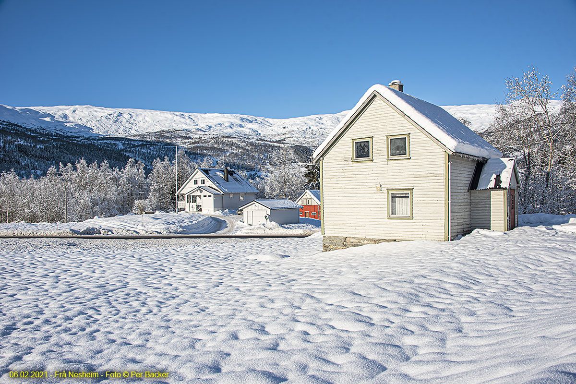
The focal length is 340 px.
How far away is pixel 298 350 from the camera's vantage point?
5.00 meters

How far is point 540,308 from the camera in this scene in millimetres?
6164

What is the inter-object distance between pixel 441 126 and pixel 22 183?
283ft

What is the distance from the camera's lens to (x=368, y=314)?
20.8 ft

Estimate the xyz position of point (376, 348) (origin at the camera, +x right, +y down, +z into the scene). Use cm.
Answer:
(124, 220, 485)

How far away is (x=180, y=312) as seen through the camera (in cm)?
774

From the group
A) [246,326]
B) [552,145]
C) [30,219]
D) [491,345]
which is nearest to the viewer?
[491,345]

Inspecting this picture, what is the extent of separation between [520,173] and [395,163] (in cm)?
1934

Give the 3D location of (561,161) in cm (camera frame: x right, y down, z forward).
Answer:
(2035, -227, 2561)

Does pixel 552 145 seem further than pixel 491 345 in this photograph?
Yes

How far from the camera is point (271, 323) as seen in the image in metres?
6.30

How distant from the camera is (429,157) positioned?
15.0m

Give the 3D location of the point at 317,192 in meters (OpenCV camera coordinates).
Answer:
(4.65, 0.04, 54.19)

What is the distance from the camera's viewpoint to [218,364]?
473cm

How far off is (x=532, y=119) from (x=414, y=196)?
54.4ft

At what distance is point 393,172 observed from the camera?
15758 millimetres

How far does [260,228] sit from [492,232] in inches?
1024

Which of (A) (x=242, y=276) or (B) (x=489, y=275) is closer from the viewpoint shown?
(B) (x=489, y=275)

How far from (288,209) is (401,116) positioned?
29767mm

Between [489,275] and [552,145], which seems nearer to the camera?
[489,275]

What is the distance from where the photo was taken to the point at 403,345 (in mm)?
4887

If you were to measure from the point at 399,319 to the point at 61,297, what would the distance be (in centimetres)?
880

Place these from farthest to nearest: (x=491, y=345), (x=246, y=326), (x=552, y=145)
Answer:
1. (x=552, y=145)
2. (x=246, y=326)
3. (x=491, y=345)
